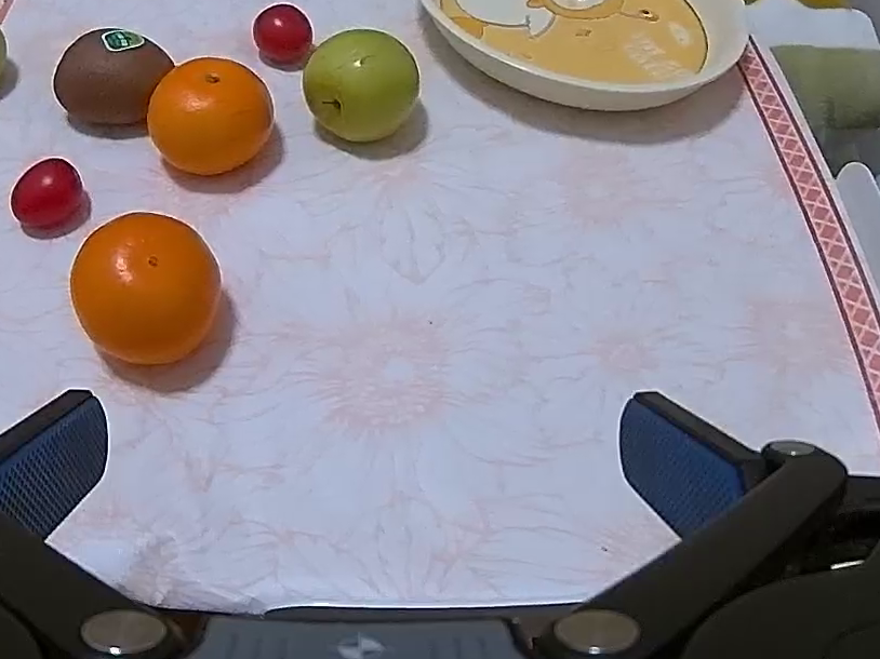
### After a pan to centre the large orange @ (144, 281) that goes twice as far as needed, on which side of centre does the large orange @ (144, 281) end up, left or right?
right

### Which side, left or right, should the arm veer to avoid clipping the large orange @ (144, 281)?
right

